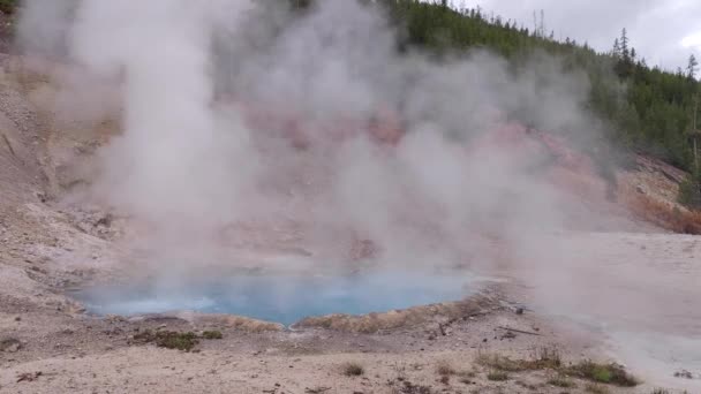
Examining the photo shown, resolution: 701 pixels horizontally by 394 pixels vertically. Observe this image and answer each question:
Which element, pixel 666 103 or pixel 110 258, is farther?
pixel 666 103

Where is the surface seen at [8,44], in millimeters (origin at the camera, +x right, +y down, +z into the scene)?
(-8344, -3729, 15367)

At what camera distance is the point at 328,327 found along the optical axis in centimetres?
659

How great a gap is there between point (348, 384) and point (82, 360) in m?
2.35

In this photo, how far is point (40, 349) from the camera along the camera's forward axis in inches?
225

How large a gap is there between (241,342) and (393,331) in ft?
5.30

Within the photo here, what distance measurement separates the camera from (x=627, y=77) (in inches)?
1281

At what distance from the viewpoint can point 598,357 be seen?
5980mm

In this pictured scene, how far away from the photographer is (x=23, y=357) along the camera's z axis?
555 cm

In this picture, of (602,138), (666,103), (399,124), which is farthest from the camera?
(666,103)

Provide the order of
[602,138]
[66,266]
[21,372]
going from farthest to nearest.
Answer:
[602,138] > [66,266] > [21,372]

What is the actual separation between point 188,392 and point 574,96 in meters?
20.0

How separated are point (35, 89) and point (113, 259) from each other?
6580mm

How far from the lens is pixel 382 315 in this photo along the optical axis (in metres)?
6.89

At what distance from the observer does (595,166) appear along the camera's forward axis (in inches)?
728

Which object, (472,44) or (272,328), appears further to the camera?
(472,44)

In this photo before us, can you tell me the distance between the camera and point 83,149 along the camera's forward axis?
39.9 feet

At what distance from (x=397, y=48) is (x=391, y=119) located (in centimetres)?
434

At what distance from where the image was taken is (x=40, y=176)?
11.2 meters

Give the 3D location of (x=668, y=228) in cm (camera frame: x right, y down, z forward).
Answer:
(781, 78, 1548)

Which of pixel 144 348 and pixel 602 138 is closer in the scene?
pixel 144 348

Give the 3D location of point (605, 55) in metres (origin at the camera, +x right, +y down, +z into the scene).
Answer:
(13.96, -7.72, 34.41)

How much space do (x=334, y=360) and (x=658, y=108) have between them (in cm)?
2526
